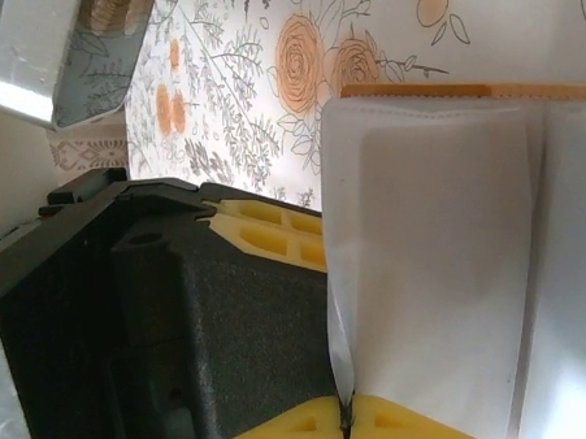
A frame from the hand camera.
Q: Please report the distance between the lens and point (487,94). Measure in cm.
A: 12.7
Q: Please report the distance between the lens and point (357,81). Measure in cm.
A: 17.6
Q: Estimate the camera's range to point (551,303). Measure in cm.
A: 10.4
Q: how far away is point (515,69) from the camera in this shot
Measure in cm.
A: 11.9
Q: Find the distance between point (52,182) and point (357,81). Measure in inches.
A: 4.0
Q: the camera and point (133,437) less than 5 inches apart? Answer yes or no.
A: yes
